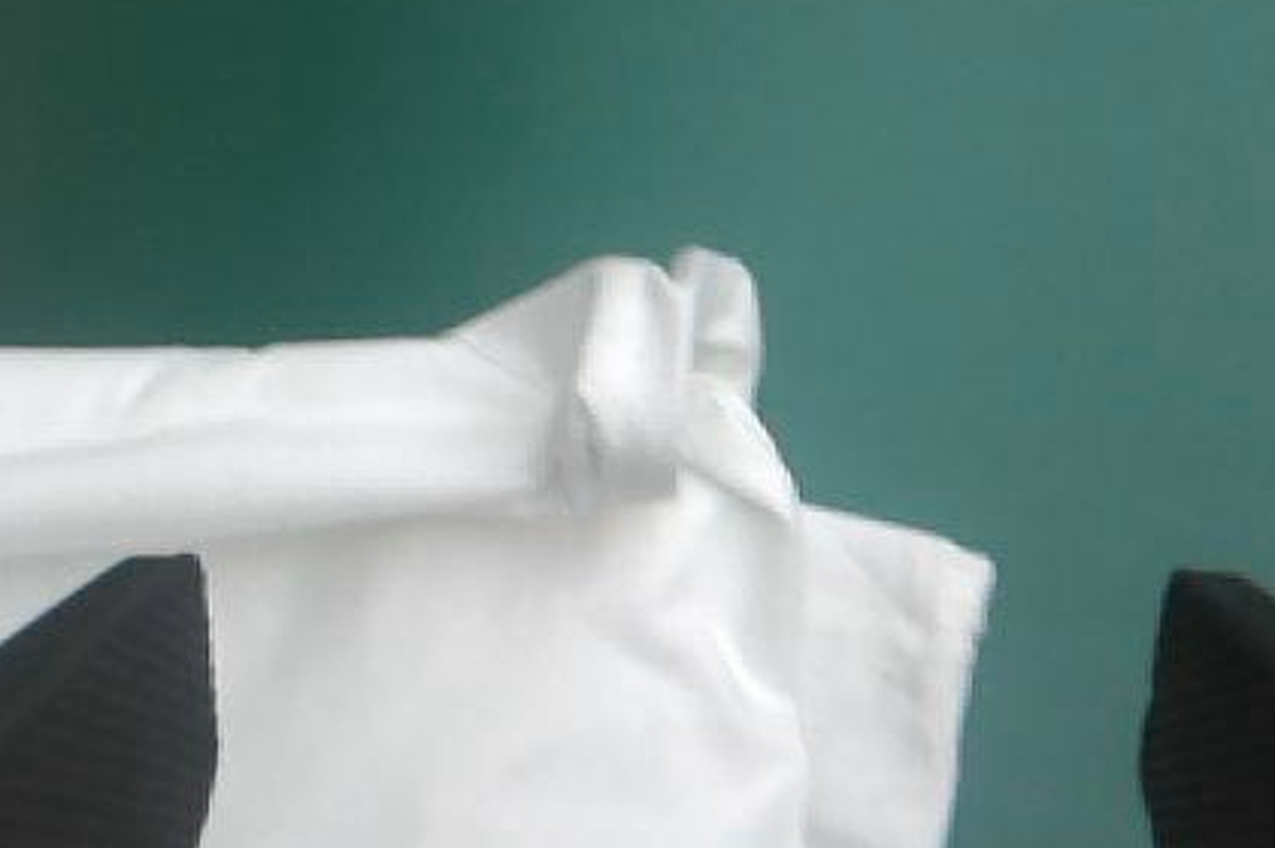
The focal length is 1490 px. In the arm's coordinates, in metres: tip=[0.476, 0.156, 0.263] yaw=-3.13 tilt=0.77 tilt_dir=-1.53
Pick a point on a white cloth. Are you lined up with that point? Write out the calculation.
White cloth: at (592, 716)
Spot straight below the gripper: (686, 802)
Error right in the picture ~ -0.017 m
Error up in the picture ~ 0.014 m
Picture right, in the arm's axes = (cos(yaw), sin(yaw)) = (cos(-3.13), sin(-3.13)) = (-1.000, -0.012)
Picture up, in the arm's axes = (-sin(yaw), cos(yaw)) = (0.012, -1.000)
Move = error right * picture right + error up * picture up = -0.017 * (-1.000, -0.012) + 0.014 * (0.012, -1.000) = (0.017, -0.014) m
New position = tip + move = (0.476, 0.156) + (0.017, -0.014) = (0.493, 0.142) m
Distance to move = sqrt(0.017**2 + (-0.014)**2) = 0.022 m
Lined up (within 0.02 m)? 0.022 >= 0.02, so no
